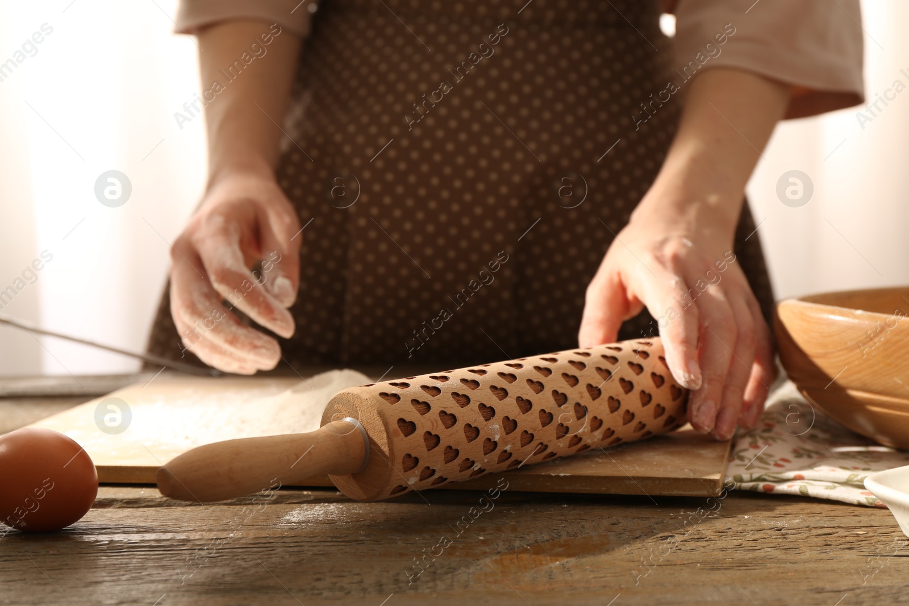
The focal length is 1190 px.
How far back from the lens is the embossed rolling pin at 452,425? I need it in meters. About 0.629 m.
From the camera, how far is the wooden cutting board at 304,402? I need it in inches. About 31.2 in.
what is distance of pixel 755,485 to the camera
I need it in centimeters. About 64.8 cm.
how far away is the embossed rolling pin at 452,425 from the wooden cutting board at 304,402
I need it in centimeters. About 19.2 cm.
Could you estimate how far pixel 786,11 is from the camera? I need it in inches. About 35.8 in.
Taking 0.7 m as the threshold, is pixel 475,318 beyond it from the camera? Yes.
